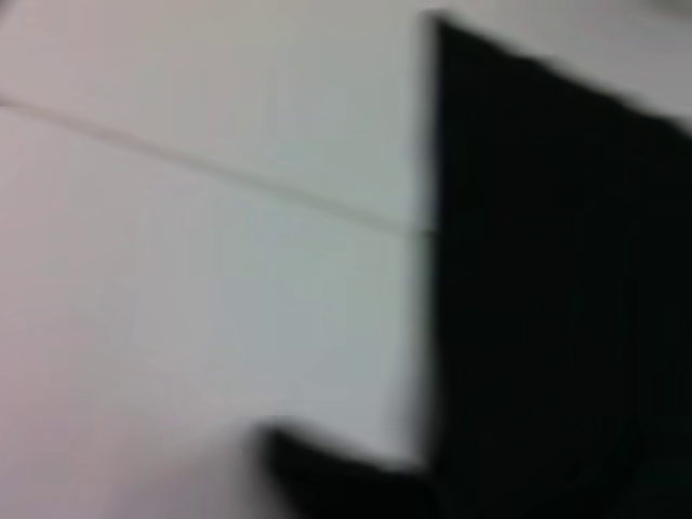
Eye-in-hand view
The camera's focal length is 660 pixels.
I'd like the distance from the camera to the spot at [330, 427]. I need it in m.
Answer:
0.287 m
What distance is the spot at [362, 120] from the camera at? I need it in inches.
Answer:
17.3 in
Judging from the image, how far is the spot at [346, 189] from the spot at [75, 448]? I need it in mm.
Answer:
212 mm
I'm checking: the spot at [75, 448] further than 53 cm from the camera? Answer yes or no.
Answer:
no
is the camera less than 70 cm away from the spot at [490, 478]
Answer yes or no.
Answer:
yes
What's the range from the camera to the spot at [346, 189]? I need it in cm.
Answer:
38.9 cm
